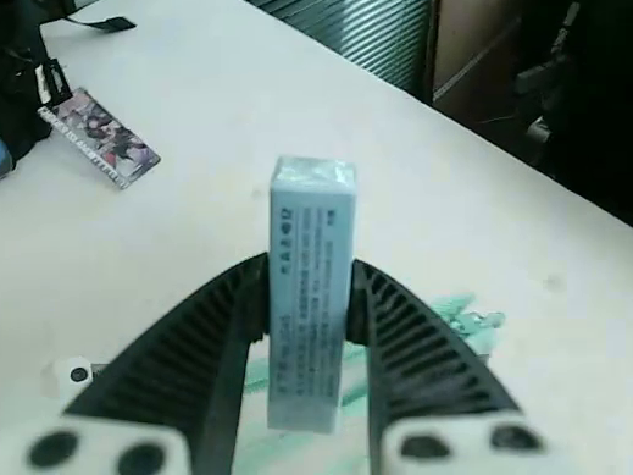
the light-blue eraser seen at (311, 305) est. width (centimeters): 1.8
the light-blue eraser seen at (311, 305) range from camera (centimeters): 12.8
